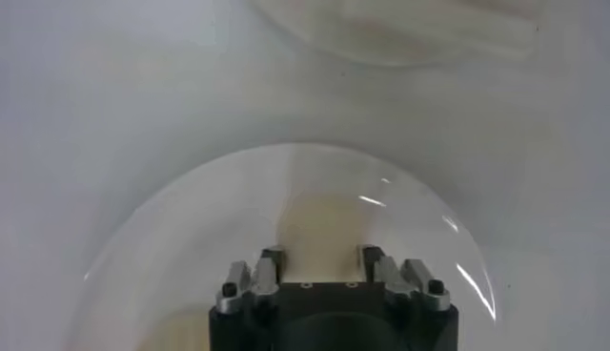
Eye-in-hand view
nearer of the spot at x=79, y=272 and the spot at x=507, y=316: The spot at x=79, y=272.
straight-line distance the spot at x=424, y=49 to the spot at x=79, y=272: 0.304 meters.
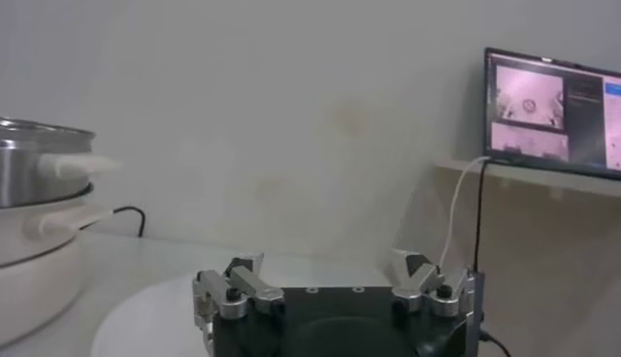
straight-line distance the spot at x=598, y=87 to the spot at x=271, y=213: 0.775 meters.
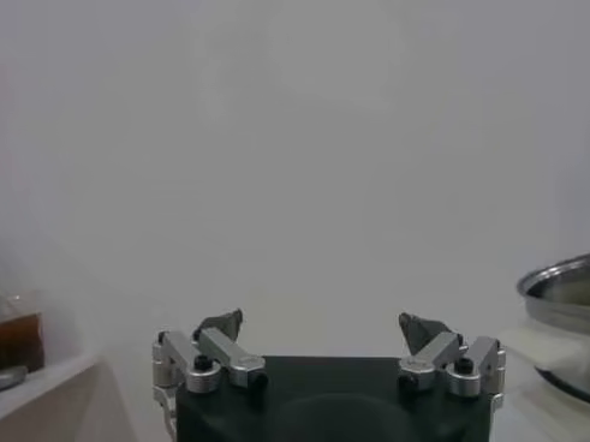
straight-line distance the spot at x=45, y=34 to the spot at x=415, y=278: 0.738 meters.
